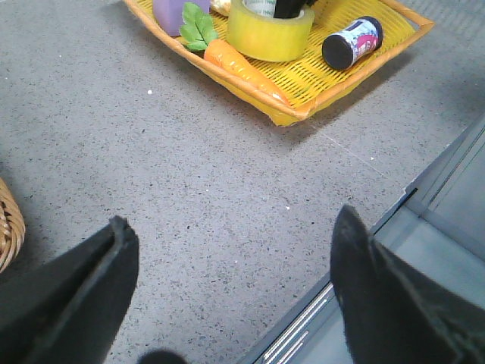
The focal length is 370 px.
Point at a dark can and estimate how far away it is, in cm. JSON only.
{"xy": [344, 47], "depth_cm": 46.5}
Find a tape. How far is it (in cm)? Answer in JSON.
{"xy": [263, 38], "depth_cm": 46.5}
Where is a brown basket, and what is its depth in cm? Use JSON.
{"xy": [12, 227], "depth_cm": 25.6}
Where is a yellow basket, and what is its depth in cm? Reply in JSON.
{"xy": [311, 83], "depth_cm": 47.5}
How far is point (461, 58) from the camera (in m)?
0.54
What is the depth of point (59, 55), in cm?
50.3
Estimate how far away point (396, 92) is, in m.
0.48
